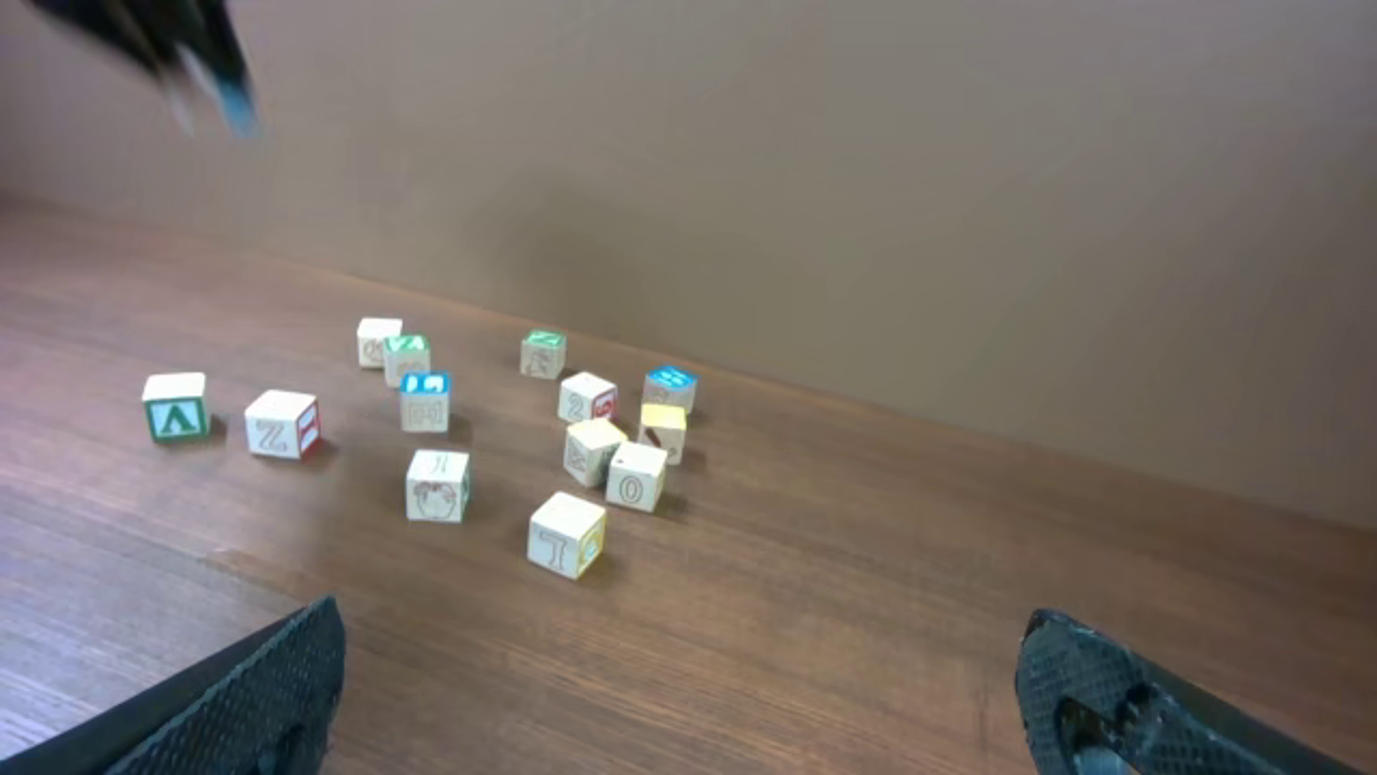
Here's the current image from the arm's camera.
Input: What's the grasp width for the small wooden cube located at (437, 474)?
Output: It's about 3.4 cm across.
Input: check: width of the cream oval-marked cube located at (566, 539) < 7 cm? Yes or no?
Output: Yes.
